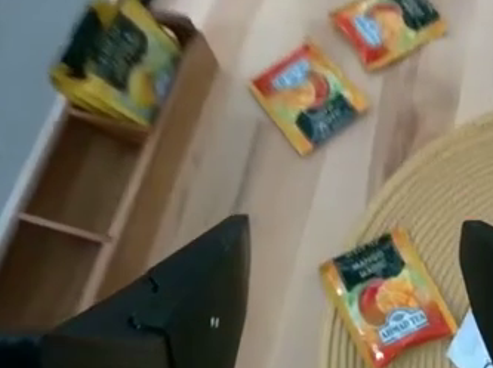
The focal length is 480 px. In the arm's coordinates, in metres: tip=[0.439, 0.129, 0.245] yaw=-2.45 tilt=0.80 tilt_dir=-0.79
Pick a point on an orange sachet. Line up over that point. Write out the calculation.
Orange sachet: at (384, 293)
Spot straight below the gripper: (365, 332)
Offset right in the picture: about 0.013 m
Offset up in the picture: about 0.024 m
Picture right, in the arm's axes = (cos(yaw), sin(yaw)) = (cos(-2.45), sin(-2.45)) = (-0.770, -0.638)
Picture up, in the arm's axes = (-sin(yaw), cos(yaw)) = (0.638, -0.770)
Move = offset right * picture right + offset up * picture up = 0.013 * (-0.770, -0.638) + 0.024 * (0.638, -0.770) = (0.005, -0.027) m
Target = tip + move = (0.439, 0.129) + (0.005, -0.027) = (0.444, 0.102) m
Length of the move = sqrt(0.005^2 + (-0.027)^2) = 0.027 m
Lined up to begin with (within 0.02 m)? 0.027 >= 0.02, so no
